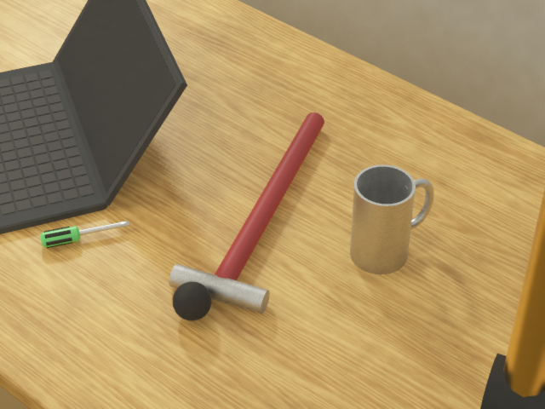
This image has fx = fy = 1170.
### Find the distance between the laptop seen at (83, 115) and the camera. [metres] Reply in plain English.
It's 1.50 m away.

### Find the distance between the mug seen at (383, 222) and the camera. [metres] Reply in plain English.
It's 1.27 m away.

### Find the distance between the hammer seen at (254, 230) and the camera. [metres] Reply in plain English.
It's 1.35 m away.

### Find the distance between the ball seen at (192, 301) and the camera. [metres] Reply in plain English.
It's 1.25 m away.

### Find the distance between pixel (220, 351) and the camera. [metres] Reply in plain English.
It's 1.25 m away.

### Find the distance between pixel (7, 169) and the camera. [metres] Reply in plain English.
It's 1.44 m away.

### How far are the ball seen at (192, 301) and pixel (125, 110) from each other? [metres] Reply in plain English.
Somewhere around 0.28 m.

### How far does pixel (318, 148) lie from the point of view of this shot? [metres] Reply in plain English.
The camera is 1.49 m from pixel (318, 148).

